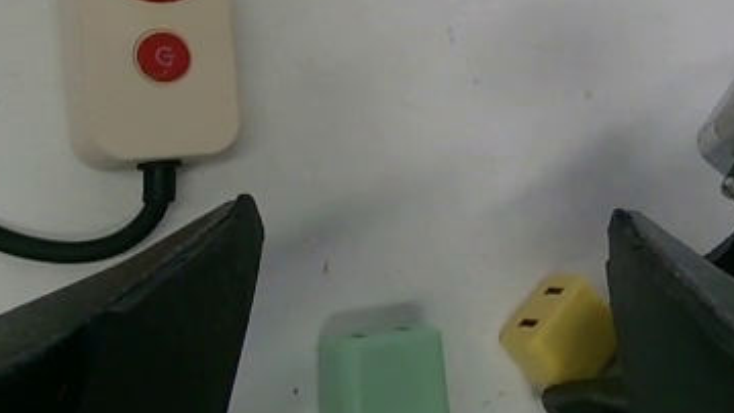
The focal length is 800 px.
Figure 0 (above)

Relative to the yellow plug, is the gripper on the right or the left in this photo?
left
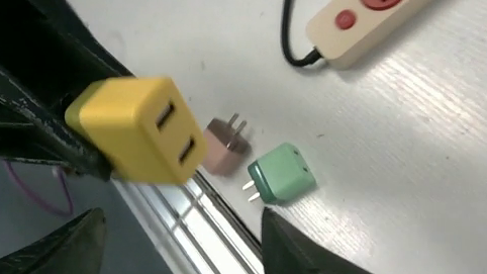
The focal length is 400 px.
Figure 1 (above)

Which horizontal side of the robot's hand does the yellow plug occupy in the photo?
left
